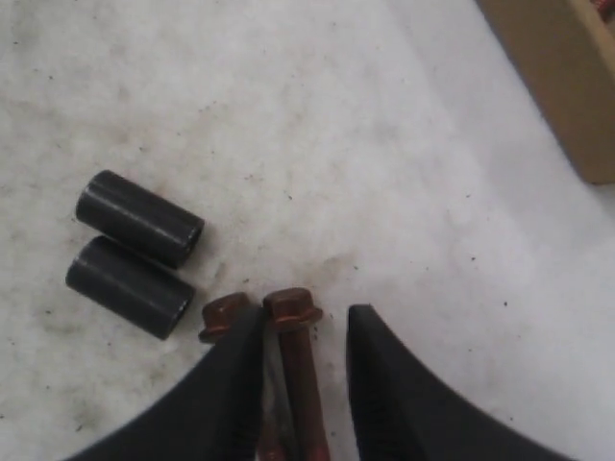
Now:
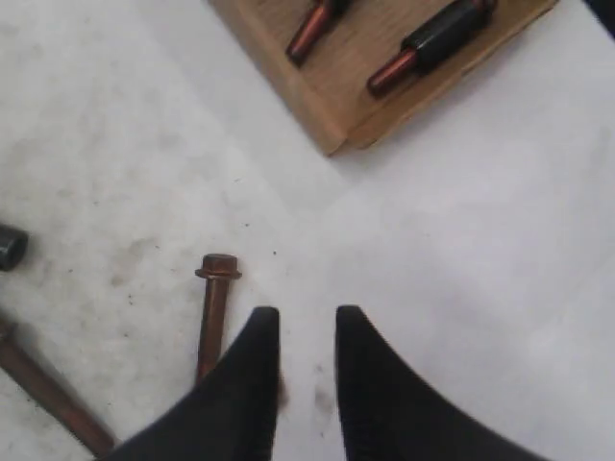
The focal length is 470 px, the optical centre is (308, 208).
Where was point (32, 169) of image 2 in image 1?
[218, 142]
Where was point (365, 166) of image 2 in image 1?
out of view
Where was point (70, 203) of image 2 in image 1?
[257, 192]
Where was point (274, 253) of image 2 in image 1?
[504, 304]
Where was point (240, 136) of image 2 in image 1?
[478, 140]
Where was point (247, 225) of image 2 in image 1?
[473, 257]
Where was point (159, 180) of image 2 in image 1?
[370, 180]
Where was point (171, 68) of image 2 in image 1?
[404, 42]
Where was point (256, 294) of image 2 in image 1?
[474, 355]
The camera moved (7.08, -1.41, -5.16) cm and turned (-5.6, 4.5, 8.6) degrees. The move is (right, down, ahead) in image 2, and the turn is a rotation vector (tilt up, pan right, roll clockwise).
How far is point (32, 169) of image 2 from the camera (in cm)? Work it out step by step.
Same point in image 1: (218, 142)
Lens distortion: small
Corrected for the turn = (218, 142) rotated by (5.6, -4.5, -8.6) degrees = (164, 110)
Disparity in x = 164 - 32 = 132 px
Pixels from centre = 164 - 308 = -144 px
Depth = (focal length * move right - pixels from centre * move ahead) / disparity = (470 * 7.08 - (-144) * (-5.16)) / 132 = (3327.6 - 743.04) / 132 = 2584.56 / 132 = 19.6 cm
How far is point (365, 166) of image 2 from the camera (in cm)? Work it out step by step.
Same point in image 1: out of view, so can't triangulate
Depth: about 22.4 cm
